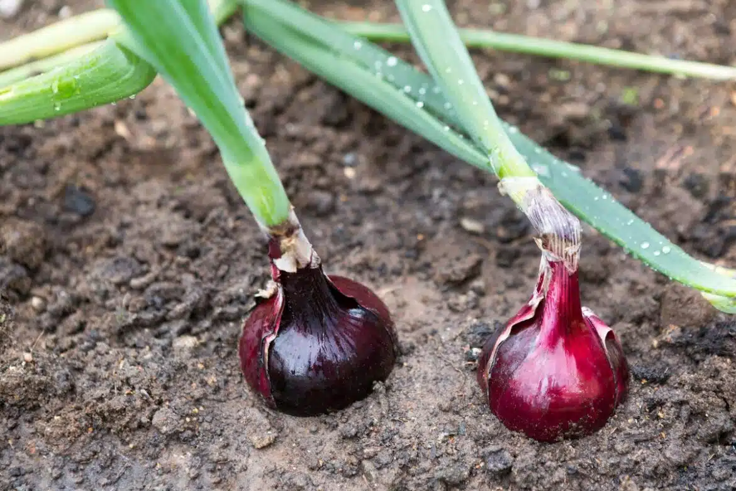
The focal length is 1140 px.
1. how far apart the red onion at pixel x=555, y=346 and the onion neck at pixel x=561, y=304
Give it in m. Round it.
0.02 meters
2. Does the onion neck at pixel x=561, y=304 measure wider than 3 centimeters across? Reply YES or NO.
NO
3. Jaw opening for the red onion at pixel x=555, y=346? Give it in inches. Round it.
2 inches
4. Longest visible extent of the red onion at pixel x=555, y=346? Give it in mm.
106 millimeters
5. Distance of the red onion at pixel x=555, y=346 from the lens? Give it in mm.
486 millimeters
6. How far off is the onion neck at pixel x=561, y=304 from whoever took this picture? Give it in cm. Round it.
48 centimeters
